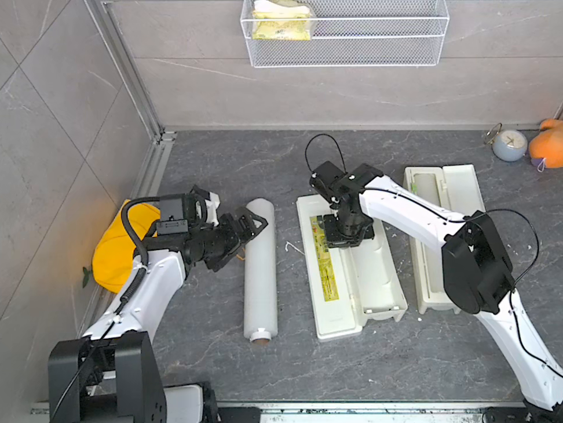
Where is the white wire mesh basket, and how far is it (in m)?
(304, 27), 0.884 m
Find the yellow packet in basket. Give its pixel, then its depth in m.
(273, 19), 0.885 m
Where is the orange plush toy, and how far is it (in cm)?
(557, 142), 109.3 cm
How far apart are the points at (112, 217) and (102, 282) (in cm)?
18.0
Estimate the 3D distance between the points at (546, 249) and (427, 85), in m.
0.510
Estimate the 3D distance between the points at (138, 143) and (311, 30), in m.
0.631
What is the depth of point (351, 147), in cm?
118.7
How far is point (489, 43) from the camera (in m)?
1.054
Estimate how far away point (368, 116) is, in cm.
123.5
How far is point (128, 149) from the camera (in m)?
1.158
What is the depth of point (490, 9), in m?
0.988
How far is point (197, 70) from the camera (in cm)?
110.9
